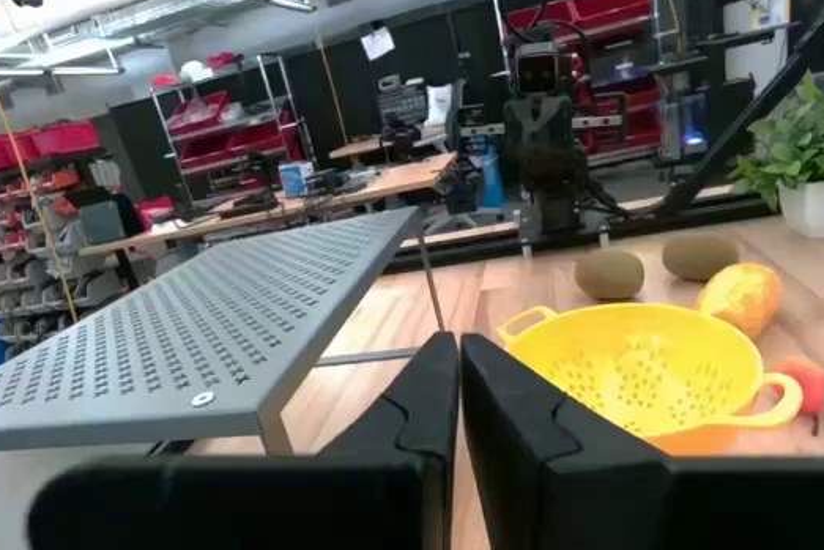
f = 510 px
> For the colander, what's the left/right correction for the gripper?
5.9 in to the right.
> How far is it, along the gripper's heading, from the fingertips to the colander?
8.0 in.
